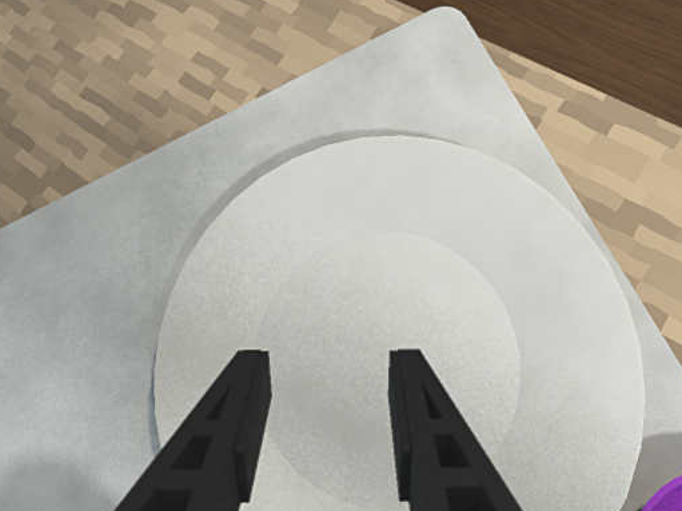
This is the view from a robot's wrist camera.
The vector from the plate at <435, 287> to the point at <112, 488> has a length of 224 millimetres.
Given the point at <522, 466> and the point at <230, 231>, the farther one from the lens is the point at <230, 231>.
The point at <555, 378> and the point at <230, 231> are 199 millimetres apart.
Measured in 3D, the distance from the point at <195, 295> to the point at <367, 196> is 119 millimetres.
